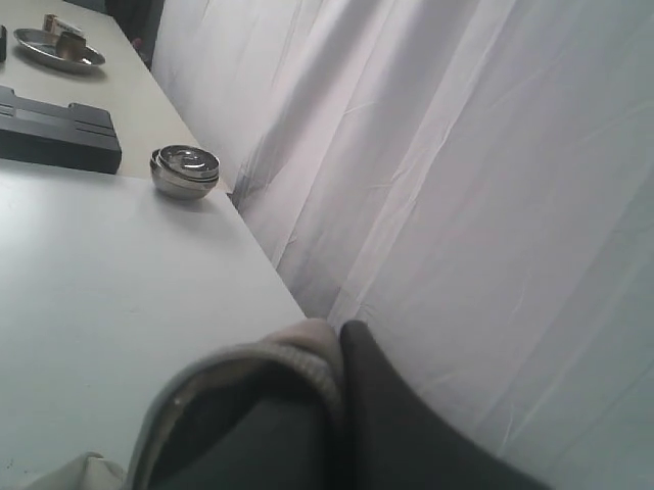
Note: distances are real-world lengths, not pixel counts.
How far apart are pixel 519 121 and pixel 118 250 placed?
0.703m

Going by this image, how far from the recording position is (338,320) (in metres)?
1.047

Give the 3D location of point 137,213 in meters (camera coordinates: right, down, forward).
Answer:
(-0.389, -0.021, 1.046)

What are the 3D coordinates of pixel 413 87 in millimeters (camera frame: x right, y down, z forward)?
(170, -266, 982)

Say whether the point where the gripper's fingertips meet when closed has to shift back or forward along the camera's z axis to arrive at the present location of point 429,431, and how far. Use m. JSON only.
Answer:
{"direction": "back", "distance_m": 0.048}

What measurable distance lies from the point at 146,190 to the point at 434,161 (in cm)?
65.9

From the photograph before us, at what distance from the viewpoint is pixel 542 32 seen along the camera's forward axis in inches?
29.68

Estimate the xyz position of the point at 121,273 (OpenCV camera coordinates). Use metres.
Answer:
(-0.343, 0.083, 0.848)

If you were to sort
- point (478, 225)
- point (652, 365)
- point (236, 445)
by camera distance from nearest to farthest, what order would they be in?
point (236, 445) → point (652, 365) → point (478, 225)

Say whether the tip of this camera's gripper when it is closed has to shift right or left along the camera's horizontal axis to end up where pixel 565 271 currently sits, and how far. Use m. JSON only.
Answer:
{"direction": "right", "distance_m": 0.312}

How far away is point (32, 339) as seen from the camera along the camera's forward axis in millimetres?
651

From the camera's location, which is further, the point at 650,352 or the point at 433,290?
the point at 433,290

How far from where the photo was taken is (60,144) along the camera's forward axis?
1.072m

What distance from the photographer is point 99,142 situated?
1.142 meters

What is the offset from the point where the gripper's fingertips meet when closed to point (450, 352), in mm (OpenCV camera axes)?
(192, 167, 665)

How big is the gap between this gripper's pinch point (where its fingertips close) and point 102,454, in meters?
0.543

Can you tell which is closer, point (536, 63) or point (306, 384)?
point (306, 384)

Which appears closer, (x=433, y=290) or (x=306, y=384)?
(x=306, y=384)

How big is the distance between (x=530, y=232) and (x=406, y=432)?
70.2 cm

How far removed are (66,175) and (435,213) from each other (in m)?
0.761

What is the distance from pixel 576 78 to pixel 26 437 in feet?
2.626

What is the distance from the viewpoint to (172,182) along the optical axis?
1136 millimetres

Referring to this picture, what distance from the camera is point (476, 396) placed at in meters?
0.730

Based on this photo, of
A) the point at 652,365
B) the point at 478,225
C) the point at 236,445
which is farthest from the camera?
the point at 478,225

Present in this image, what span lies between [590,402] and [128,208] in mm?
881

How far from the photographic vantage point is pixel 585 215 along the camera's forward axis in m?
0.659

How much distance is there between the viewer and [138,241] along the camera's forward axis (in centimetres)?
95.5
